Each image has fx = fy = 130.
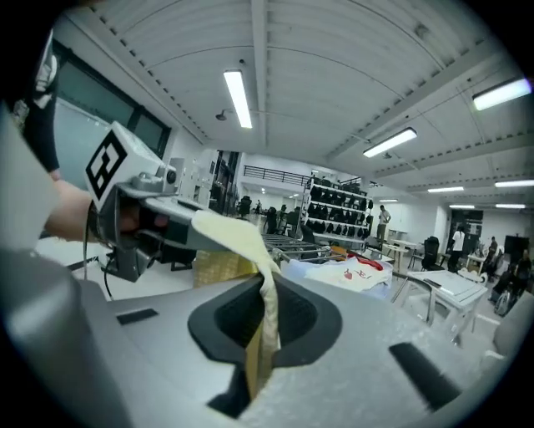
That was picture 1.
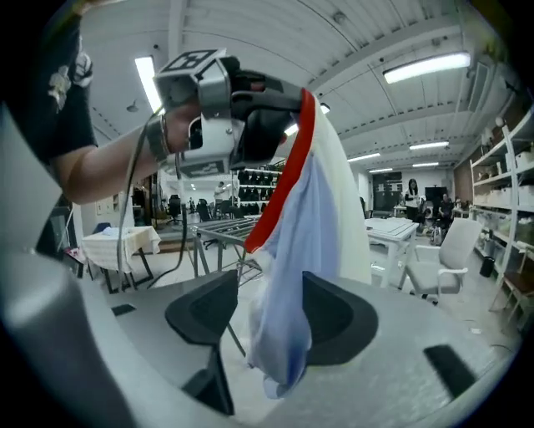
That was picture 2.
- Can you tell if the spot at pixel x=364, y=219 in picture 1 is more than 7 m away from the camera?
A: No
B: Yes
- A
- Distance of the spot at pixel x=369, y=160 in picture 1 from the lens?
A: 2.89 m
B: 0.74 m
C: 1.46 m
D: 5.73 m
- A
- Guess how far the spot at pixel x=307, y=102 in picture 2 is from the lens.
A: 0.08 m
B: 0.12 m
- B
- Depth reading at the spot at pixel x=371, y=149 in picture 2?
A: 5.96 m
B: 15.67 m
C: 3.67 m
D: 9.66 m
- C
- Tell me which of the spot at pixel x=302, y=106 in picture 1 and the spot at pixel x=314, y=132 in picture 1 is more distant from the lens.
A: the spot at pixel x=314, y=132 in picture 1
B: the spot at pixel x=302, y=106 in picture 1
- A
